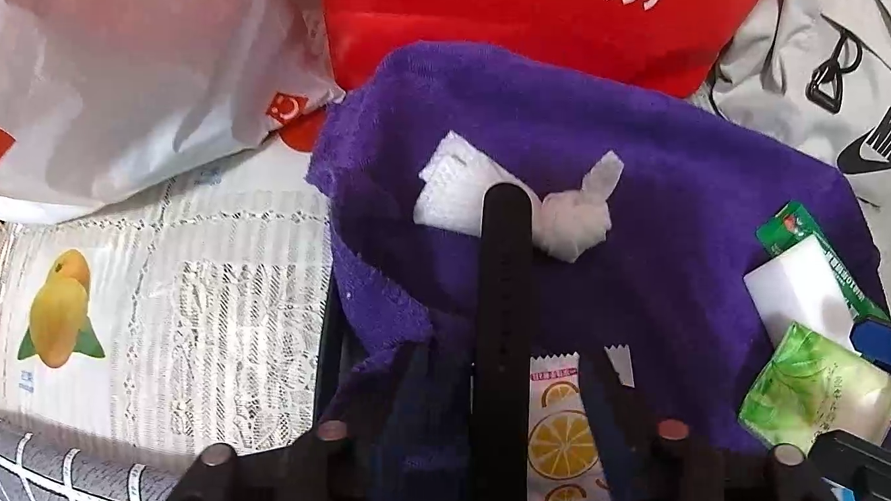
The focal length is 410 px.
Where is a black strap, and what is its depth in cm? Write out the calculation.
Pixel: (506, 320)
Edge pixels: (473, 356), (530, 356)
Apparent size = 530 − 473 = 57 px
Real size ≈ 2.0 cm
Distance = focal length × real size ÷ apparent size = 410 × 2.0 ÷ 57 = 14.4 cm
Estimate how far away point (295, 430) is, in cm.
12.9
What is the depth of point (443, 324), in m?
0.138
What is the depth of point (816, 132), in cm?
21.8
